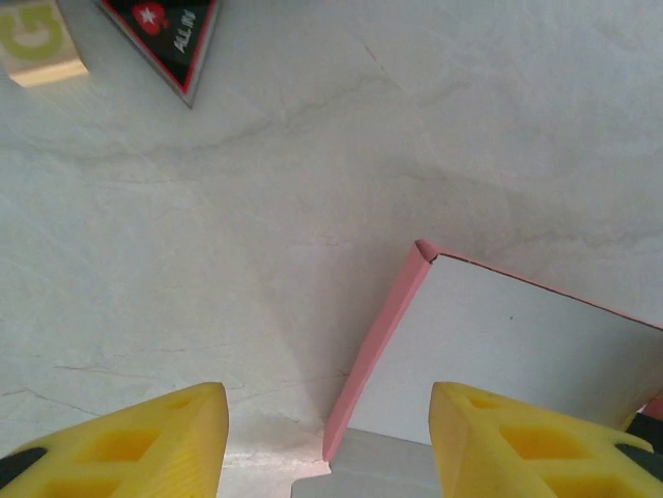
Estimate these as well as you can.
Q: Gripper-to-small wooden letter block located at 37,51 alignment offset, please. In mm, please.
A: 129 millimetres to the left, 73 millimetres up.
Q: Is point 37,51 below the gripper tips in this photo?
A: Nope.
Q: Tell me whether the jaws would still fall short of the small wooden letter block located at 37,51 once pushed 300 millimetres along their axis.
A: Nope.
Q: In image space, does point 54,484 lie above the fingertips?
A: Nope.
